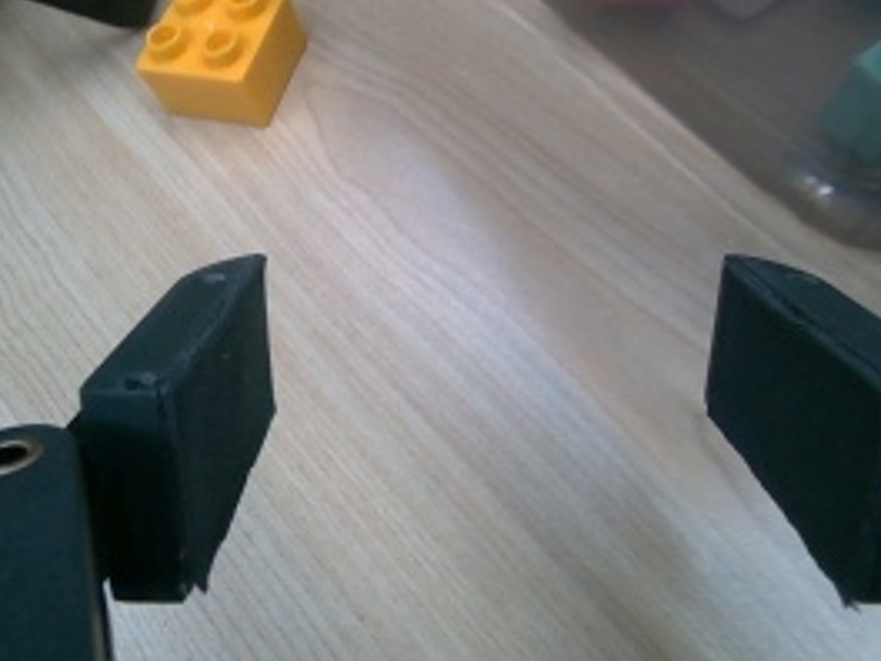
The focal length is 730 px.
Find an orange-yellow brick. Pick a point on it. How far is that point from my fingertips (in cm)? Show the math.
Where the fingertips would meet: pixel (488, 315), depth: about 11.2 cm
Orange-yellow brick: pixel (225, 45), depth: about 18.2 cm
Ahead = object depth - fingertip depth = 18.2 - 11.2 = 7.0 cm
Right of the fingertips: about -6.1 cm
Down from the fingertips: about -6.3 cm
Distance = sqrt(ahead^2 + right^2 + down^2) = sqrt(7.0^2 + (-6.1)^2 + (-6.3)^2) = 11.2 cm
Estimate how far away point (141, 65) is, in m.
0.182
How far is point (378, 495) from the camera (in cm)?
14.2
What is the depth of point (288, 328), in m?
0.162
